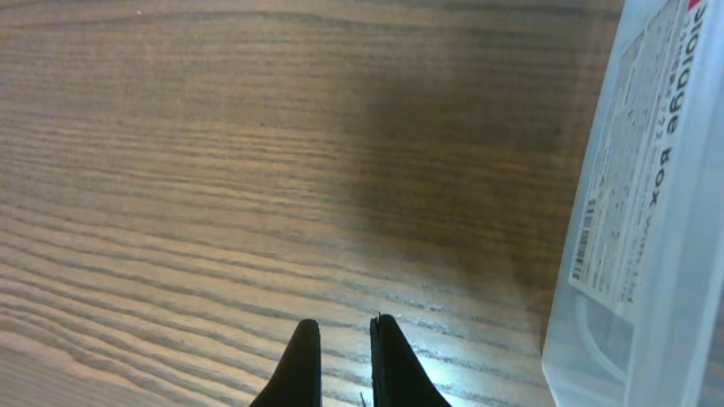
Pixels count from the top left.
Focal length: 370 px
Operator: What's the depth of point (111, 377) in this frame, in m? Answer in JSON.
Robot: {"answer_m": 0.195}
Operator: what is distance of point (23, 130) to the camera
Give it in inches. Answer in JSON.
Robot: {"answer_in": 8.6}
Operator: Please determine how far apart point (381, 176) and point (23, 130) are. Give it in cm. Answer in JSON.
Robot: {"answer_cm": 22.1}
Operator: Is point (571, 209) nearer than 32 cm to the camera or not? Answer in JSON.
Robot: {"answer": true}
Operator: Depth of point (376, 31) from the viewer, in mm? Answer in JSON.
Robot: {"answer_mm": 171}
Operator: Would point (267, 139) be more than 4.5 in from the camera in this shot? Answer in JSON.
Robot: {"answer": true}
